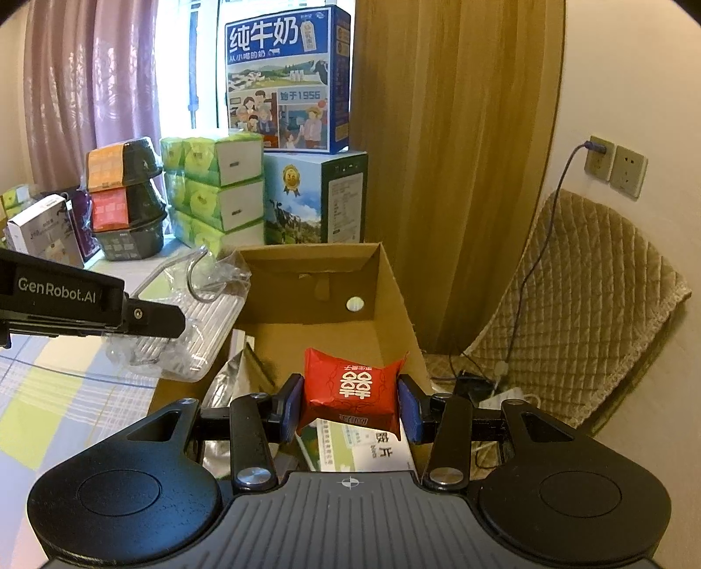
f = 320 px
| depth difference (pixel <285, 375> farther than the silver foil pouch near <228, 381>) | 103 mm |
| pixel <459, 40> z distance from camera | 495 mm |
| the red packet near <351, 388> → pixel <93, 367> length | 468 mm |
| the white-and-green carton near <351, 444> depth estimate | 243 mm |
